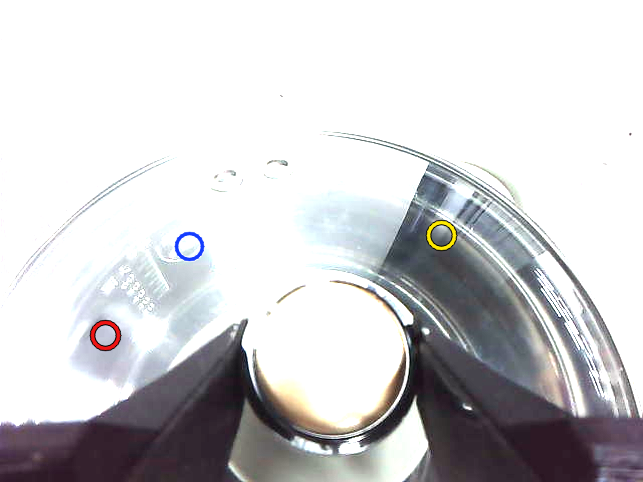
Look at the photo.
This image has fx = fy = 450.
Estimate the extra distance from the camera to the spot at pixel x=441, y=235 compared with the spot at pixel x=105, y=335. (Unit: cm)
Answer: 2.9
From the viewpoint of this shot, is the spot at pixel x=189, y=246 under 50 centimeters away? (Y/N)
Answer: Y
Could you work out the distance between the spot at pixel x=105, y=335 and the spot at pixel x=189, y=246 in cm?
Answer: 5.0
